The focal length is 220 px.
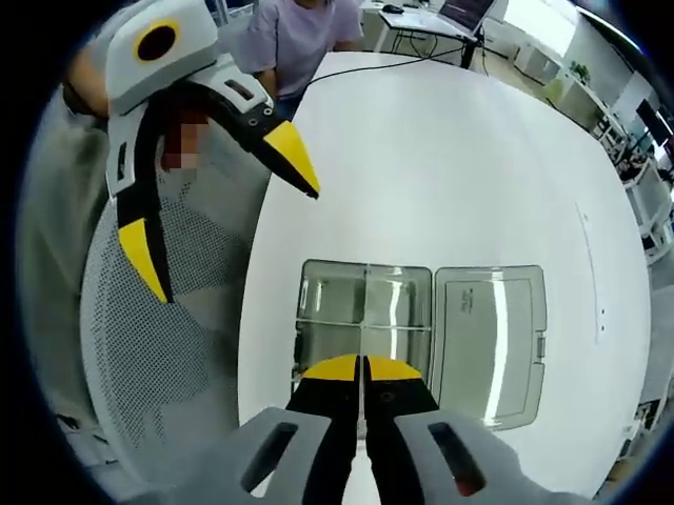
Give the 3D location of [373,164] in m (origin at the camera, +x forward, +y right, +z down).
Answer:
(0.288, 0.027, -0.126)

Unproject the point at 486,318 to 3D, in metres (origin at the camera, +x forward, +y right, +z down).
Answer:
(0.178, 0.125, 0.059)

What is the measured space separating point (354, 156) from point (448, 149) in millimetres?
151

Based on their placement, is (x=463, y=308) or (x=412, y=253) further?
(x=412, y=253)

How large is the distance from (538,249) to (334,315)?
30.6 cm

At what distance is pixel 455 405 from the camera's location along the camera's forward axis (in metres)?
0.157

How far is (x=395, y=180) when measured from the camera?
0.279 metres

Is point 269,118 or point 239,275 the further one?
point 239,275

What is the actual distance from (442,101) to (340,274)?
0.409 metres

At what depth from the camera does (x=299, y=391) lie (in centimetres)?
6.8

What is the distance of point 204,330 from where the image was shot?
0.695ft

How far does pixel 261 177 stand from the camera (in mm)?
279

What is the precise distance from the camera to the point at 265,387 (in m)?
0.201

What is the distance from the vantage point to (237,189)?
250 mm

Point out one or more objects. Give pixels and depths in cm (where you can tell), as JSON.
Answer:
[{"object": "white worktop", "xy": [474, 159], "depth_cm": 29.6}, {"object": "thin clear divider", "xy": [364, 321]}, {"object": "flat lid", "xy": [492, 342], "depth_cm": 16.9}, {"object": "mesh chair", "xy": [158, 347]}]

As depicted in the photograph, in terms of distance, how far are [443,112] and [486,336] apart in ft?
1.281

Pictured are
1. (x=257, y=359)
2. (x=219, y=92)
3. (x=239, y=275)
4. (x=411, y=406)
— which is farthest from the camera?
(x=239, y=275)

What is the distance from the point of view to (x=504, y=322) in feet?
0.559
